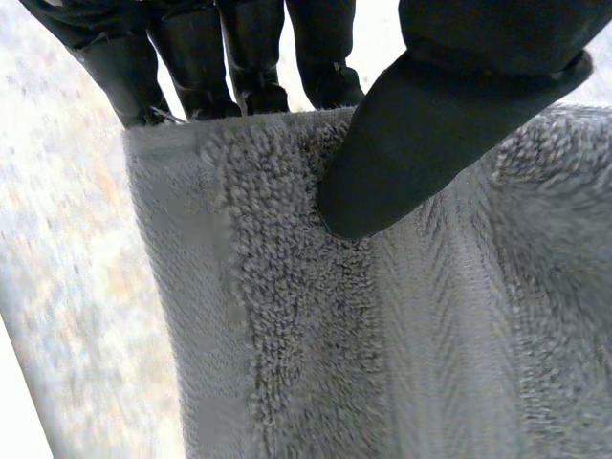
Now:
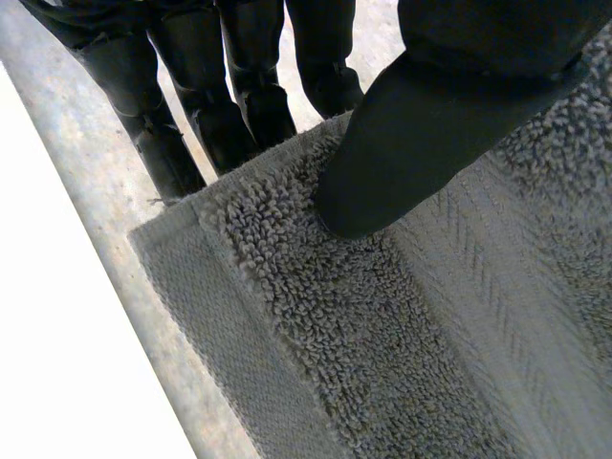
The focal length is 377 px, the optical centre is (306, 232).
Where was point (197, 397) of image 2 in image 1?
[61, 374]
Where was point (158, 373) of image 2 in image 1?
[17, 346]
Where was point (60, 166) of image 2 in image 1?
out of view
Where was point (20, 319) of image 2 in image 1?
out of view
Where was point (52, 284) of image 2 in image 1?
out of view
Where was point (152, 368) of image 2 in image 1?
[10, 340]
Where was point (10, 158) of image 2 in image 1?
out of view
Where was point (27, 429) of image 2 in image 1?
out of view
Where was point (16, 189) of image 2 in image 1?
out of view
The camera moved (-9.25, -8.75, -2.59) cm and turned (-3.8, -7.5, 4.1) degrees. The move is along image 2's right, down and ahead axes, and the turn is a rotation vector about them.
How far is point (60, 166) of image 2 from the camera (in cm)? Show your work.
In image 1: out of view, so can't triangulate
Depth by eye: about 73.5 cm
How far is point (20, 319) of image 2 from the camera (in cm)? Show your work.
In image 1: out of view, so can't triangulate
Depth by eye: about 57.9 cm
